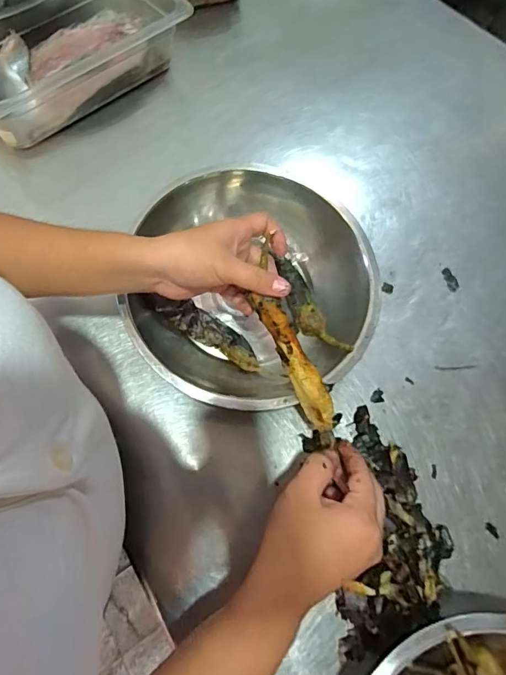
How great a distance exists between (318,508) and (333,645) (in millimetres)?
157

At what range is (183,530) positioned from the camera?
0.436 m

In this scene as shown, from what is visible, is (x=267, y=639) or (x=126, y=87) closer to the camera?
(x=267, y=639)

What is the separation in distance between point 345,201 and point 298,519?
363mm

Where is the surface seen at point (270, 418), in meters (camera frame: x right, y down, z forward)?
(0.010, 0.067, 0.452)

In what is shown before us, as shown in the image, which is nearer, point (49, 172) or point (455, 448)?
point (455, 448)

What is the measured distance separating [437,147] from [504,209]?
11.1cm

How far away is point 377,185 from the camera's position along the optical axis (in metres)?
0.543

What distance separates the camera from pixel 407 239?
0.529 metres

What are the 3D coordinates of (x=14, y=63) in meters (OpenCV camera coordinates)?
(-0.329, -0.381, 0.488)

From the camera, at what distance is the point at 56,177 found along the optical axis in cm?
54.6

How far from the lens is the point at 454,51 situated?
0.616 metres

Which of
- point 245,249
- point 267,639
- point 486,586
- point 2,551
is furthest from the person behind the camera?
point 486,586

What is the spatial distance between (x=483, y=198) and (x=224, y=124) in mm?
337

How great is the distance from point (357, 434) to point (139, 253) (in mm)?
272

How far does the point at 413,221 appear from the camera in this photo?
1.757 ft

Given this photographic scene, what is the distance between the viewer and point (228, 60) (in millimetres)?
604

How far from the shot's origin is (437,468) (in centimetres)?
46.4

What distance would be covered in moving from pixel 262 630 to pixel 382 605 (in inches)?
5.35

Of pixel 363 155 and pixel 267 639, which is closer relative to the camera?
pixel 267 639

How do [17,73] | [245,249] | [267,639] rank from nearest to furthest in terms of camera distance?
[267,639] < [245,249] < [17,73]

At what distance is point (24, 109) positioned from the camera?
1.441ft

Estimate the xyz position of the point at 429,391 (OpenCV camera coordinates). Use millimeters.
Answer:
(165, 39, 480)
